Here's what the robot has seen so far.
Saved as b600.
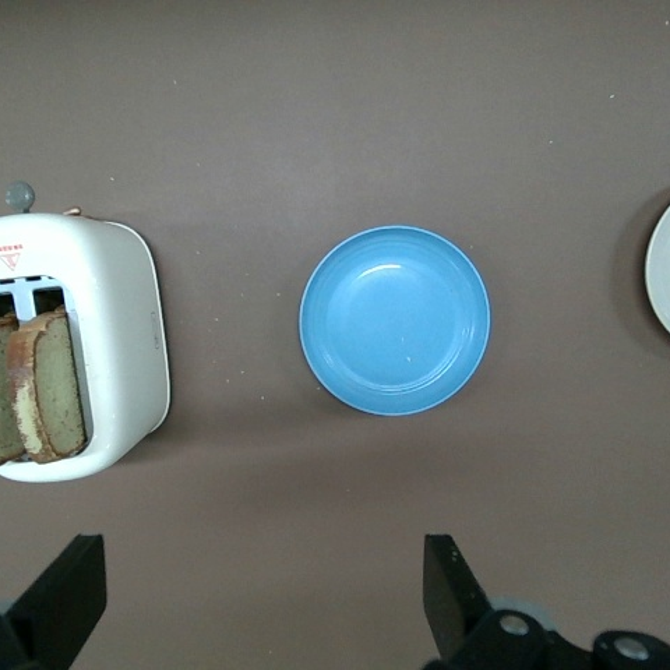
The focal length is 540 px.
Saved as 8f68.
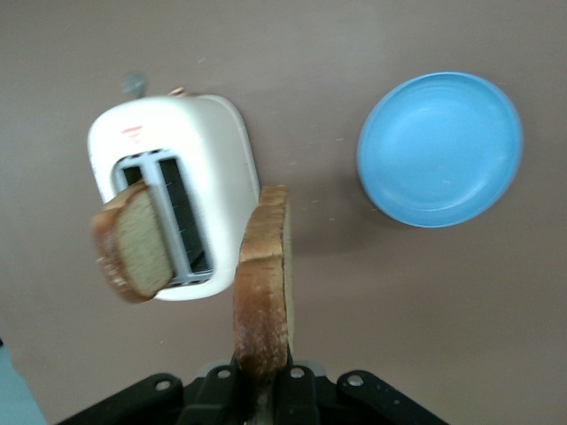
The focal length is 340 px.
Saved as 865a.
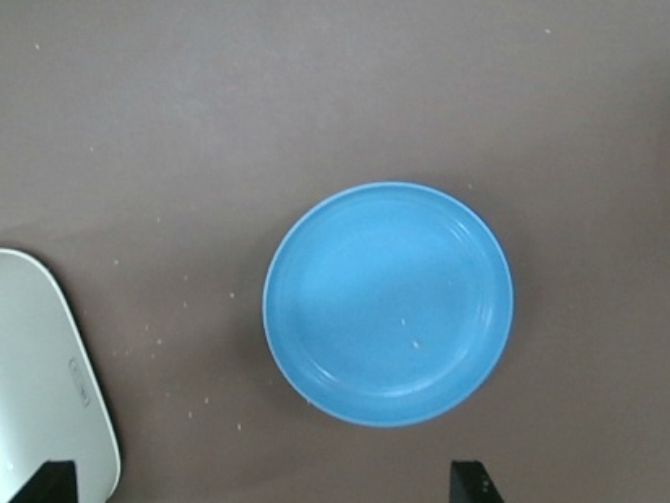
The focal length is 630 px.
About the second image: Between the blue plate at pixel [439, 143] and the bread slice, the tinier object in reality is the bread slice.
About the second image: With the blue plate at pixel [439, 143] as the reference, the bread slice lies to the left in the picture.
